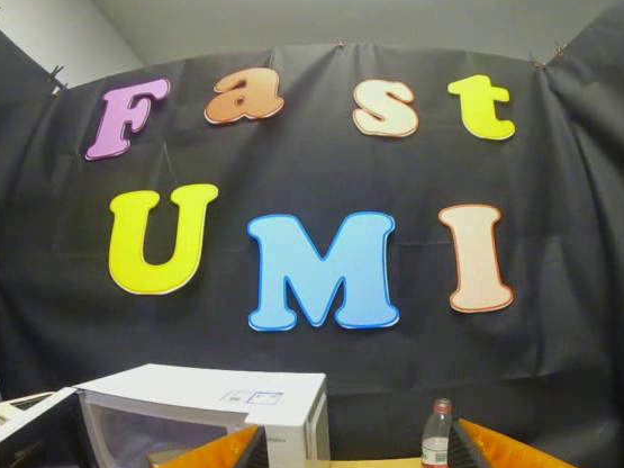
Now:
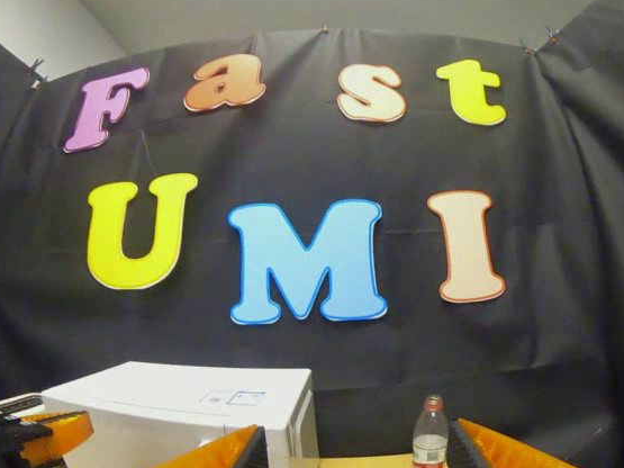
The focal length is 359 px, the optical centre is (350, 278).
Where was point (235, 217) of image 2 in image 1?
[254, 227]
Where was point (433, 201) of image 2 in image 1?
[444, 214]
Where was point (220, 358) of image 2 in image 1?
[238, 362]
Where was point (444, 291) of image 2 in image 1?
[454, 301]
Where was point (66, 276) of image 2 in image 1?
[88, 280]
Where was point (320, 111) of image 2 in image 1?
[337, 126]
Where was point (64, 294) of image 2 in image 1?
[85, 298]
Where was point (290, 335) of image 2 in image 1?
[306, 341]
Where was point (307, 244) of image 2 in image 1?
[323, 254]
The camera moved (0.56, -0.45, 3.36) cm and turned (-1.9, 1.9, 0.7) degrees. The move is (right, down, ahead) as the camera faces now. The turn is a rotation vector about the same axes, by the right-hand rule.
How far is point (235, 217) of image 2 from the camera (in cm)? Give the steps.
In image 1: (254, 227)
Lens distortion: too large to triangulate
Depth by eye ≈ 78.7 cm
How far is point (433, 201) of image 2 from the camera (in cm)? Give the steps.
In image 1: (444, 214)
Lens distortion: too large to triangulate
Depth by eye ≈ 82.0 cm
